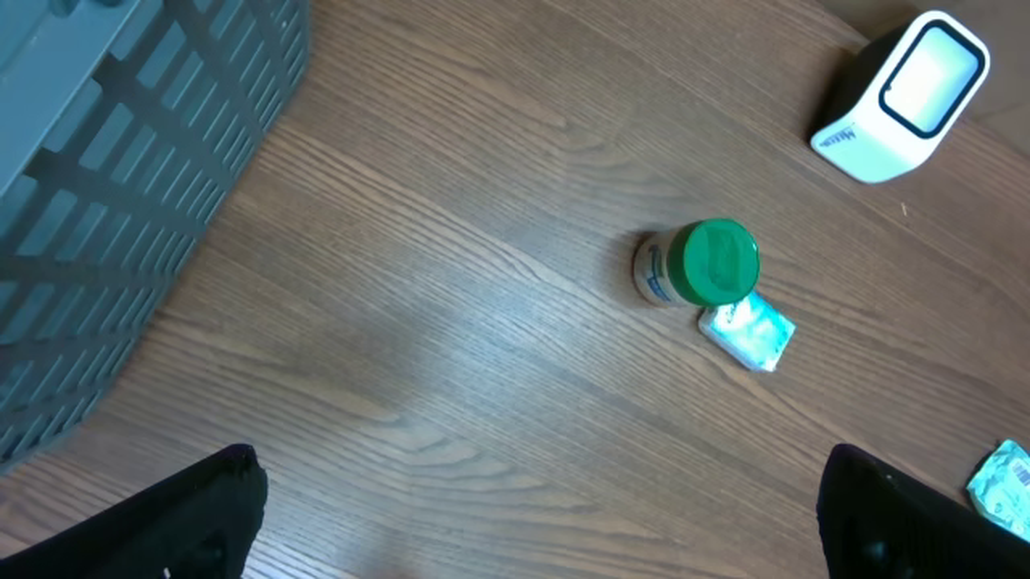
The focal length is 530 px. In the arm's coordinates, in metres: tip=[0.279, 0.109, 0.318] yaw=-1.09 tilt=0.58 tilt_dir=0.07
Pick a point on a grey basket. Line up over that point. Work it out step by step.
Grey basket: pixel (148, 82)
Spot straight below the gripper: (411, 361)
Error right in the picture ≈ -0.109 m
Error up in the picture ≈ 0.115 m
Picture right, in the arm's axes = (cos(yaw), sin(yaw)) = (cos(-1.09), sin(-1.09)) = (0.462, -0.887)
Picture up, in the arm's axes = (-sin(yaw), cos(yaw)) = (0.887, 0.462)
Move = error right × picture right + error up × picture up = -0.109 × (0.462, -0.887) + 0.115 × (0.887, 0.462) = (0.052, 0.150) m
New position = tip + move = (0.279, 0.109) + (0.052, 0.150) = (0.331, 0.259) m
Length of the move = √(0.052² + 0.150²) = 0.159 m
Lined up already (within 0.02 m)? 0.159 ≥ 0.02, so no
